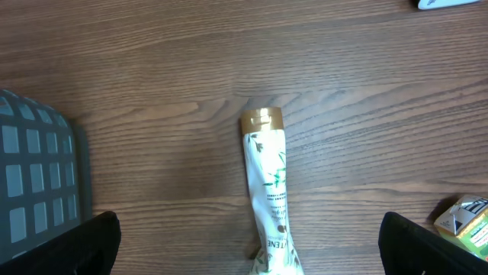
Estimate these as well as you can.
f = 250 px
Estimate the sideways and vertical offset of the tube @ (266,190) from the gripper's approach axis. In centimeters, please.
To line the gripper up with the tube @ (266,190) in its own frame, it should move 2.3 centimeters right and 9.2 centimeters down.

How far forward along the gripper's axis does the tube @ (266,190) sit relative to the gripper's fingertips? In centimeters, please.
Approximately 14.0 centimeters.

